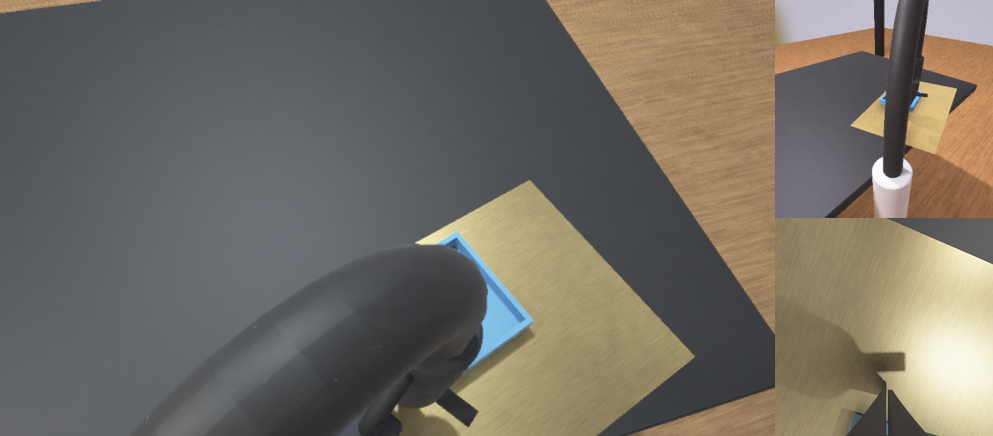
> At what distance from the camera does the spot at pixel column 941, row 381 appear?
It's 0.141 meters away.
> depth from camera for the spot at pixel column 869, row 331
Roughly 0.135 meters.
> How far from the camera would you say the spot at pixel column 823, row 295 is?
Close to 0.131 meters.
